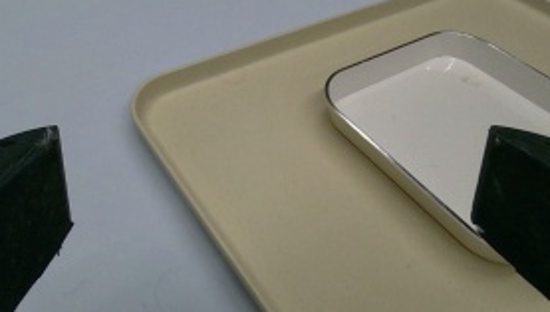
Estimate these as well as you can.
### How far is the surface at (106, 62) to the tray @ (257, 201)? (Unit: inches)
6.0 inches

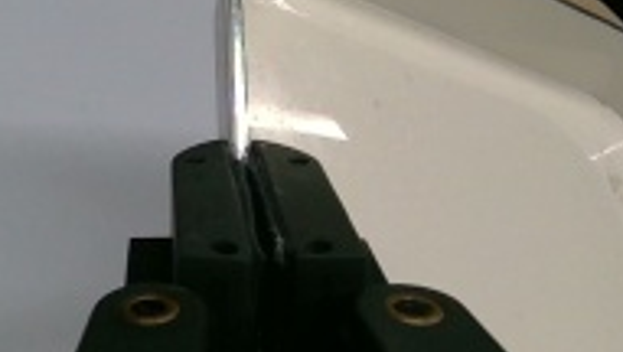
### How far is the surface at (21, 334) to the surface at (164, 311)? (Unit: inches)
5.4 inches

